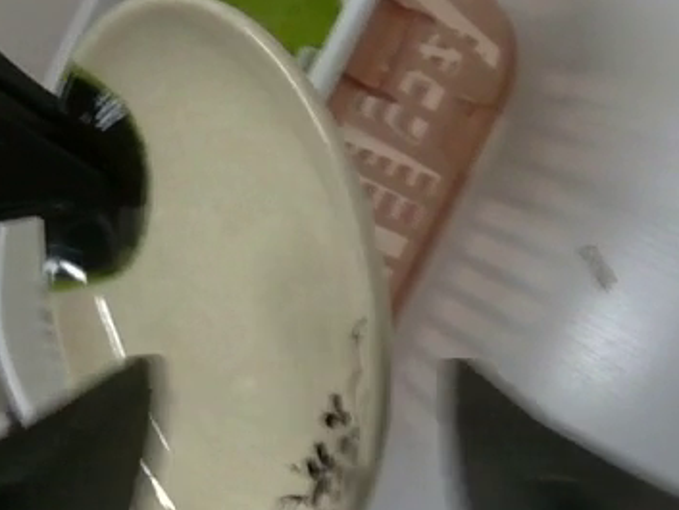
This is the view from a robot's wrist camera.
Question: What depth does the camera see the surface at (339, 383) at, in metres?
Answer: 0.156 metres

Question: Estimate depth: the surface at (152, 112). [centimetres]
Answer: 19.7 centimetres

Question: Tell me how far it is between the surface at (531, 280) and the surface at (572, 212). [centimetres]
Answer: 4.6 centimetres

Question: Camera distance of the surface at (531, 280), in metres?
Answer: 0.449 metres

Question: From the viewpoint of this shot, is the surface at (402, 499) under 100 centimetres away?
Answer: yes

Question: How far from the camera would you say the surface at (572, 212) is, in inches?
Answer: 17.5 inches

